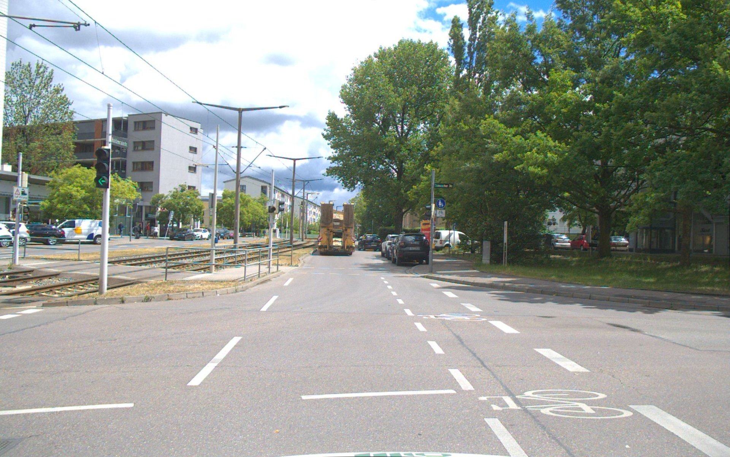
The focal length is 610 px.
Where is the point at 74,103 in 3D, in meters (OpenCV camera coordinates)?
(-36.52, -14.18, 75.65)

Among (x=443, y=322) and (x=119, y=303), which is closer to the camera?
(x=443, y=322)

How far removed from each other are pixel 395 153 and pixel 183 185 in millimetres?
29873

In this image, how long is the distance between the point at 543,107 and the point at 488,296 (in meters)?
12.3

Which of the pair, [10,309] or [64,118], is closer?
[10,309]

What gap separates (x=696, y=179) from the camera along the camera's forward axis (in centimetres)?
1740

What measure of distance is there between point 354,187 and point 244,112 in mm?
23808

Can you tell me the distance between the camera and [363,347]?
845 centimetres

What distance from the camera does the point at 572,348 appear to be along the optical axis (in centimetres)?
861

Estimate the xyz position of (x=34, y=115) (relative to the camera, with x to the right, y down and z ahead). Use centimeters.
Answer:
(-3842, -1188, 7019)

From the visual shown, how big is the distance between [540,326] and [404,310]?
2938mm

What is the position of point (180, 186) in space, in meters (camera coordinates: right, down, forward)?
(-23.85, -4.62, 76.97)

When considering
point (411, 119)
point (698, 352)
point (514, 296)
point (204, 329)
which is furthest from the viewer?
point (411, 119)

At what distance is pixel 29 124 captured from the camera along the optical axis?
233 ft

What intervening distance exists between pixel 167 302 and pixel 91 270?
1119 cm

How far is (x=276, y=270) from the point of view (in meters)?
24.5

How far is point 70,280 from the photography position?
65.0 feet

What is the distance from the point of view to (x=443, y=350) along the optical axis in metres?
8.45

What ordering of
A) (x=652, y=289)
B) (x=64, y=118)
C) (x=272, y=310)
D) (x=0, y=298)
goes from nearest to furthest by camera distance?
(x=272, y=310), (x=0, y=298), (x=652, y=289), (x=64, y=118)

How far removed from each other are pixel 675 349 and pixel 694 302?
7.06 meters

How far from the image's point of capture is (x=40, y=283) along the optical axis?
18.9 meters

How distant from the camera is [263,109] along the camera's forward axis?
140 ft

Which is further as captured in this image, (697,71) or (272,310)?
(697,71)
